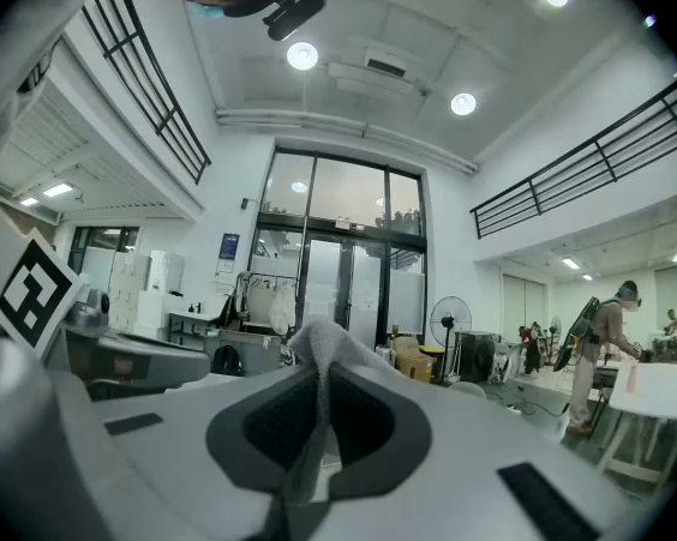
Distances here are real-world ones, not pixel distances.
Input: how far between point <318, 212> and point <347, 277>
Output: around 4.6 ft
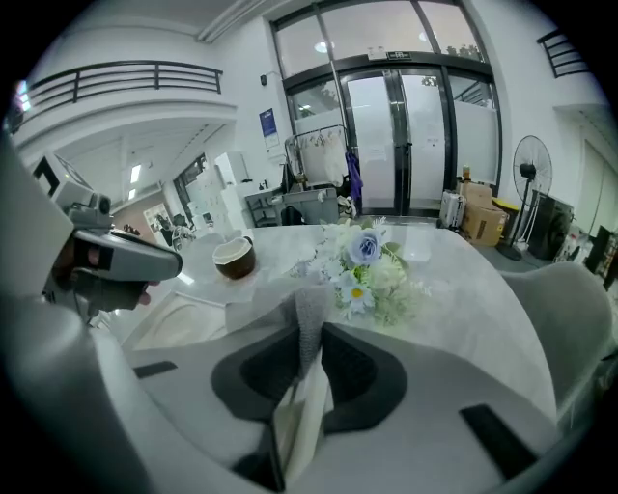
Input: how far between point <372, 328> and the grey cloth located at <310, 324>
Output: around 0.4 ft
